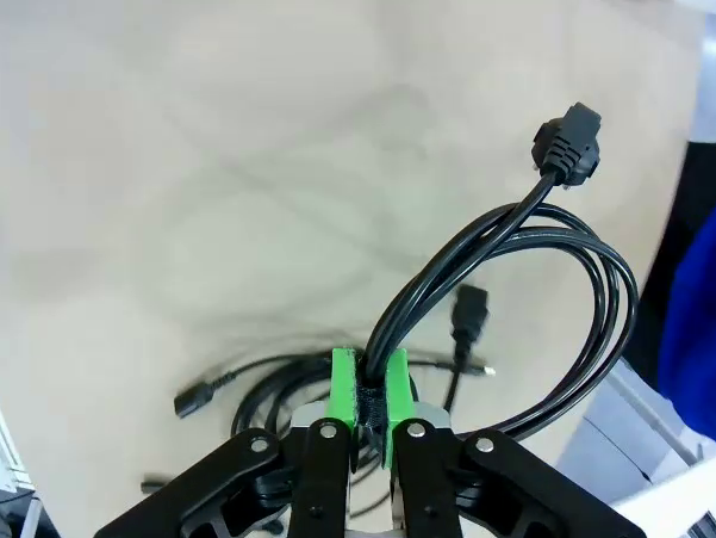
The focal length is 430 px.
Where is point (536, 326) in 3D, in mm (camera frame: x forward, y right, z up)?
(351, 154, -49)

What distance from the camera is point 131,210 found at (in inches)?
9.37

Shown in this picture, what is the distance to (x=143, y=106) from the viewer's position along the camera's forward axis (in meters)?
0.216

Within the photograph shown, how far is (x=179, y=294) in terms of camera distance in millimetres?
267

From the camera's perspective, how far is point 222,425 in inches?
12.55

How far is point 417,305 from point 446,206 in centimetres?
16.3

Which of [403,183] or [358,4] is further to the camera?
[403,183]

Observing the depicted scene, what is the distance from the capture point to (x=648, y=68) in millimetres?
276

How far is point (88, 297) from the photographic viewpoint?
0.827 ft

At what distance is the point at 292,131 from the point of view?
0.243 meters

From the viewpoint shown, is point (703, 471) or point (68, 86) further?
point (703, 471)

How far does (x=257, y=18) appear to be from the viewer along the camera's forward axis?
211 mm

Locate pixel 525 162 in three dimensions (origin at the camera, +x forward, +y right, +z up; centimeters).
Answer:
(28.6, 11.9, 7.5)

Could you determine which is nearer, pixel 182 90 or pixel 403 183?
pixel 182 90

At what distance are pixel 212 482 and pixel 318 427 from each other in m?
0.030

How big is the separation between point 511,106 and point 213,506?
279 mm

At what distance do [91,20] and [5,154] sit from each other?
99mm

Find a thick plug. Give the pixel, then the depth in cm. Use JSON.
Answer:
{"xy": [566, 143], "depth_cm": 14.1}
